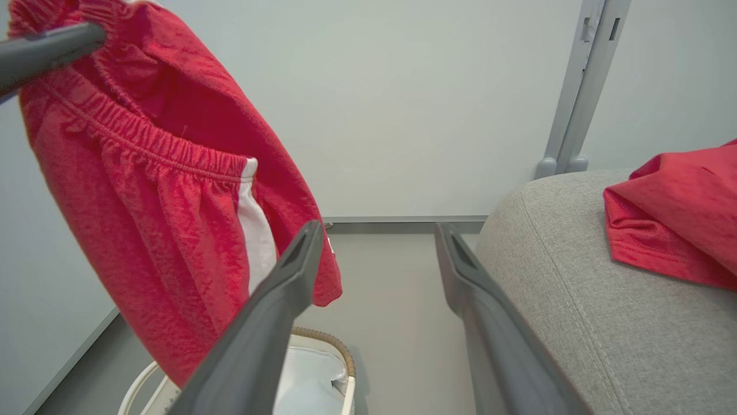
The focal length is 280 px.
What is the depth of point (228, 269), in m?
0.174
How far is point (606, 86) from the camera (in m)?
0.517
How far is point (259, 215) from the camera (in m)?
0.179
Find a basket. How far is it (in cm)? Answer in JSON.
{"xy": [340, 351], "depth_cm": 40.5}
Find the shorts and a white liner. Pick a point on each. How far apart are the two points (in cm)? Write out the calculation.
Shorts: pixel (156, 218), depth ≈ 15.5 cm
White liner: pixel (314, 383), depth ≈ 44.8 cm
Offset in the image plane ≈ 27.9 cm
Depth offset = 44.8 − 15.5 = 29.3 cm
Straight-line distance = √(offset in the image plane² + depth offset²) = √(27.9² + 29.3²) = 40.5 cm
